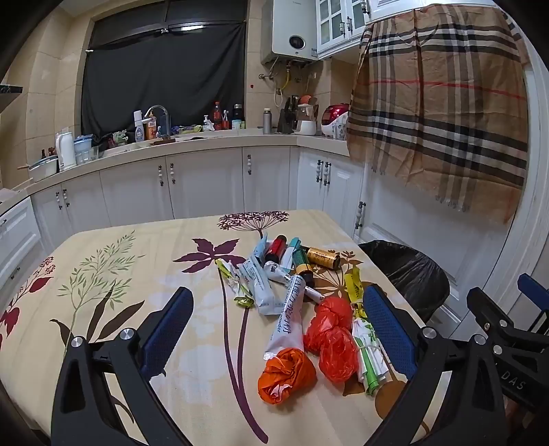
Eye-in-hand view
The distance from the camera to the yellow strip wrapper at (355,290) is 25.6 centimetres.
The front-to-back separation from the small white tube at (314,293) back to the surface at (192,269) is 6.3 centimetres.
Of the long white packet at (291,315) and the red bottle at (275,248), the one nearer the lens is the long white packet.
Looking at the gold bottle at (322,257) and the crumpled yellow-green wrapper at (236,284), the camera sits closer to the crumpled yellow-green wrapper.
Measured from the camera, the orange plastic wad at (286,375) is 15.3 centimetres away.
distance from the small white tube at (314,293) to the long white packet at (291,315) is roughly 5.2 centimetres
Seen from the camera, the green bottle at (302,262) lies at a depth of 31.1 centimetres.
